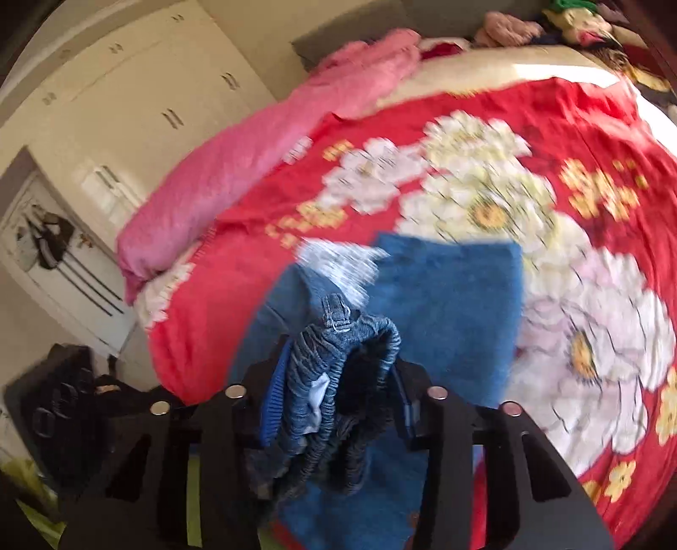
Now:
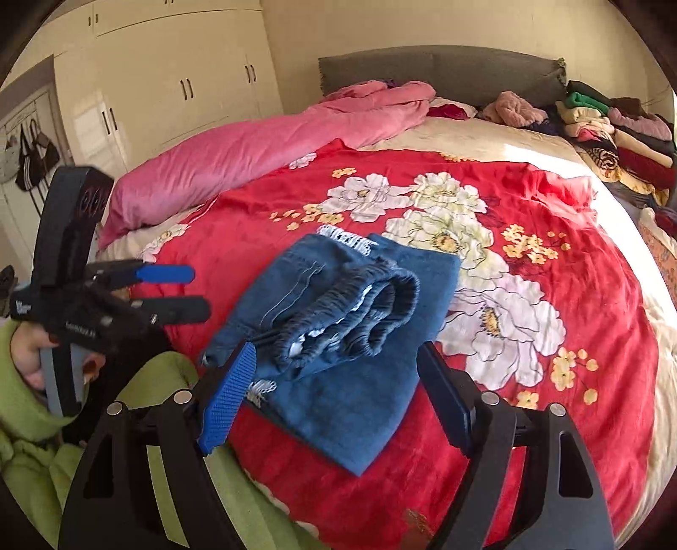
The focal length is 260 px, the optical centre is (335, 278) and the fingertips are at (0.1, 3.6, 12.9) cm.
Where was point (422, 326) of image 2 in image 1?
[475, 395]
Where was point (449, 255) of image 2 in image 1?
[501, 239]
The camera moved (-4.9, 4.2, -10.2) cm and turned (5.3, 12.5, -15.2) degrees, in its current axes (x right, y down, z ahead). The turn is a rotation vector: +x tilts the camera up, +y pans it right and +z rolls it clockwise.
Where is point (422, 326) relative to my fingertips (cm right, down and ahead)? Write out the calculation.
In image 1: (475, 395)
Lens distortion: too large to triangulate
Depth: about 21.3 cm
Right of the camera: about 7.4 cm
Down from the camera: about 4.1 cm
From the fingertips = (right, down, depth) - fingertips = (7.4, 4.1, 21.3) - (0.1, 3.6, 12.9) = (7.3, 0.5, 8.4) cm
Between the fingers? no
